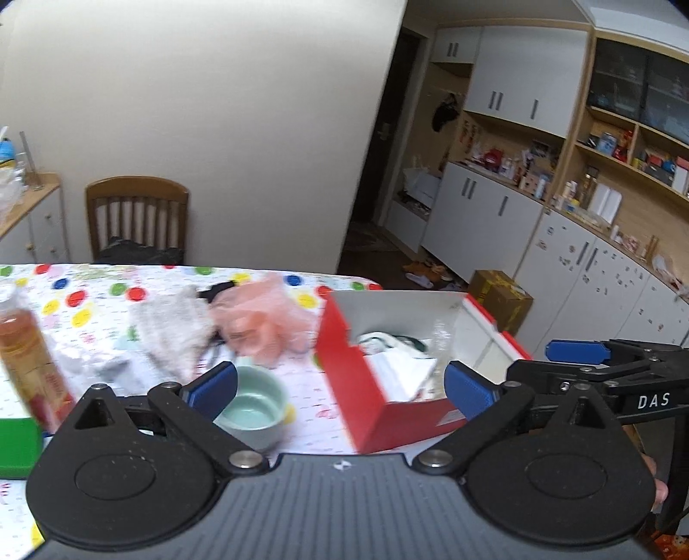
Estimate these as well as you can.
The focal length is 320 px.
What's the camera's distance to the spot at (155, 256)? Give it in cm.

103

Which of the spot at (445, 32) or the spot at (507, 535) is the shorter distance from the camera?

spot at (507, 535)

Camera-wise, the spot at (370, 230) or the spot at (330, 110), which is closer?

spot at (330, 110)

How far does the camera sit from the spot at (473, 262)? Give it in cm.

224

